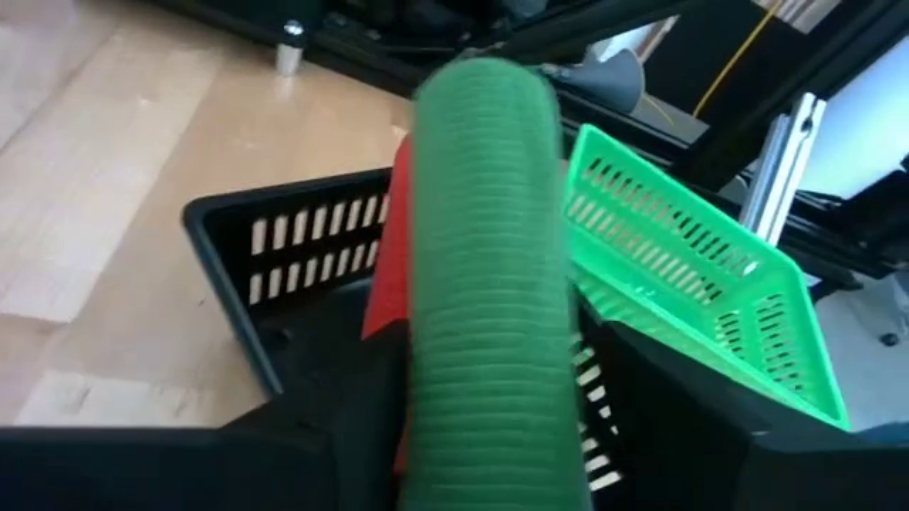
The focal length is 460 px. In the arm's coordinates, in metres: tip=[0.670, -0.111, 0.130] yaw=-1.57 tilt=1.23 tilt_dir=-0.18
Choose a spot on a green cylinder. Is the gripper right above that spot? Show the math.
Green cylinder: at (489, 284)
Spot straight below the gripper: (501, 340)
Gap right in the picture: about -0.014 m
Gap up in the picture: about -0.004 m
Picture right, in the arm's axes = (cos(yaw), sin(yaw)) = (cos(-1.57), sin(-1.57)) = (0.001, -1.000)
Picture up, in the arm's axes = (-sin(yaw), cos(yaw)) = (1.000, 0.001)
Move = gap right * picture right + gap up * picture up = -0.014 * (0.001, -1.000) + (-0.004) * (1.000, 0.001) = (-0.004, 0.014) m
New position = tip + move = (0.670, -0.111) + (-0.004, 0.014) = (0.666, -0.097) m
Distance to move = sqrt((-0.004)^2 + 0.014^2) = 0.015 m
Lined up (within 0.02 m)? 0.015 < 0.02, so yes
